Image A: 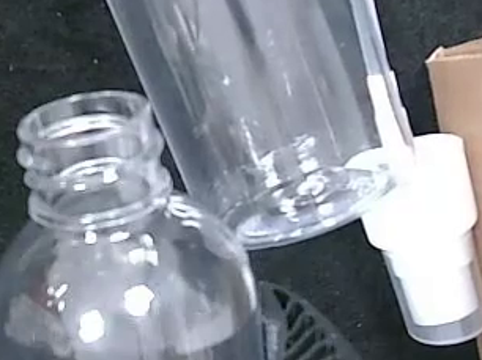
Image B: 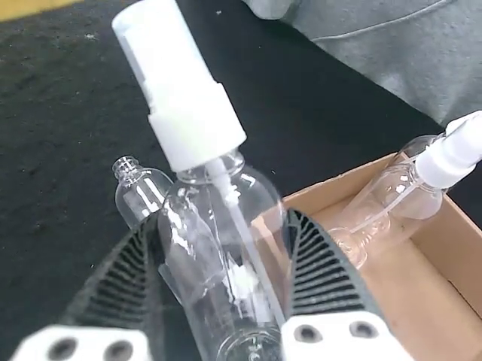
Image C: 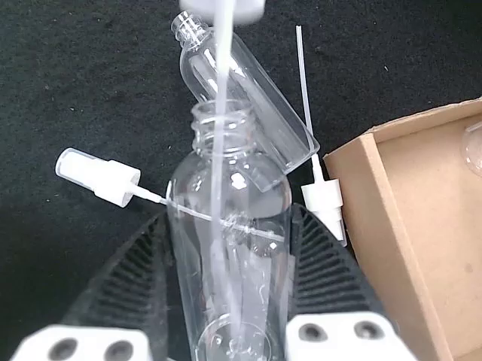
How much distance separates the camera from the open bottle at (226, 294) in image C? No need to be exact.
12 centimetres
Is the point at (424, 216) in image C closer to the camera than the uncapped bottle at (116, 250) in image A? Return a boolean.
false
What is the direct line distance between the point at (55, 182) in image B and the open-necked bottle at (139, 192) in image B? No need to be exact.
8 centimetres
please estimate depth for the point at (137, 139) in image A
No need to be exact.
11 centimetres
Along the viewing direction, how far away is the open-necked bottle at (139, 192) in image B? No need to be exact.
22 centimetres
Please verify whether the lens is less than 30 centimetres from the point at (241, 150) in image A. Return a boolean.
true
